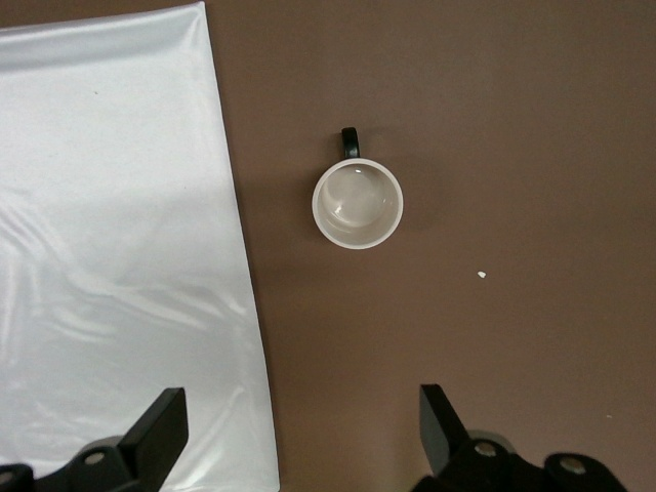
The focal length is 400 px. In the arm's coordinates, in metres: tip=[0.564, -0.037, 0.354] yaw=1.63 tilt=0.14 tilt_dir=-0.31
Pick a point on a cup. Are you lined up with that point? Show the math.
Cup: at (359, 197)
Spot straight below the gripper: (331, 238)
Error right in the image ≈ 0.032 m
Error up in the image ≈ 0.036 m
Image right, in the arm's axes = (cos(yaw), sin(yaw)) = (cos(1.63), sin(1.63)) = (-0.059, 0.998)
Image up, in the arm's axes = (-sin(yaw), cos(yaw)) = (-0.998, -0.059)
Move = error right × image right + error up × image up = 0.032 × (-0.059, 0.998) + 0.036 × (-0.998, -0.059) = (-0.038, 0.030) m
New position = tip + move = (0.564, -0.037) + (-0.038, 0.030) = (0.526, -0.007) m
Distance to move = √((-0.038)² + 0.030²) = 0.048 m
Lined up (within 0.02 m)? 0.048 ≥ 0.02, so no
